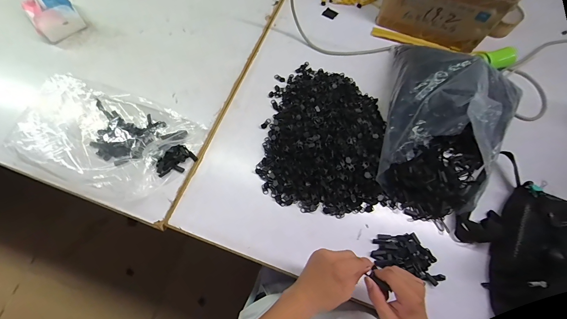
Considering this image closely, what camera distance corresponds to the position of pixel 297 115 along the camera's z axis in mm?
575

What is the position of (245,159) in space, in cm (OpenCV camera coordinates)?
(-8.0, 0.0, 56.9)

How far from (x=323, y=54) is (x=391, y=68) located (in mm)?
164

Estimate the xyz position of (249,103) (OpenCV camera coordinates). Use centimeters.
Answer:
(-7.8, -12.7, 62.0)

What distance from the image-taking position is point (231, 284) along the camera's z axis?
1.17 m

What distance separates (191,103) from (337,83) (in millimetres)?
341

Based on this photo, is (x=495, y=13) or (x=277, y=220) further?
(x=495, y=13)

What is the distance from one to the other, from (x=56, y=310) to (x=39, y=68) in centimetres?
107.5

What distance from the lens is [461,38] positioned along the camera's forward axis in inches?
26.53

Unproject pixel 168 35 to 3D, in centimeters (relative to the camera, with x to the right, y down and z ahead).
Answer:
(-28.8, -31.0, 68.5)

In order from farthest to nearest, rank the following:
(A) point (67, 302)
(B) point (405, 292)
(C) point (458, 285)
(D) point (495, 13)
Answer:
(A) point (67, 302)
(D) point (495, 13)
(C) point (458, 285)
(B) point (405, 292)

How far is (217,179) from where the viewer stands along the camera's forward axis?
0.56 metres

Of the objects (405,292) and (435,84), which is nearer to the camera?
(405,292)

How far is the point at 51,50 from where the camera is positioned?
65.7 cm

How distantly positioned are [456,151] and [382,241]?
0.873 ft

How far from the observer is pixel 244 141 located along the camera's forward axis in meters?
0.58

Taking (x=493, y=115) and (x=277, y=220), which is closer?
(x=493, y=115)

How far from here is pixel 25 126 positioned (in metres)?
0.52

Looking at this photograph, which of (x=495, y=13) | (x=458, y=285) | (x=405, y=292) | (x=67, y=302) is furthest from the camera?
(x=67, y=302)

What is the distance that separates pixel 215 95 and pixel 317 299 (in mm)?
467

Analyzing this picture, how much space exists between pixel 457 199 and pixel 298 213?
315mm

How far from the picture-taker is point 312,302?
373 millimetres

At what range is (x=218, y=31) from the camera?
69.1 centimetres
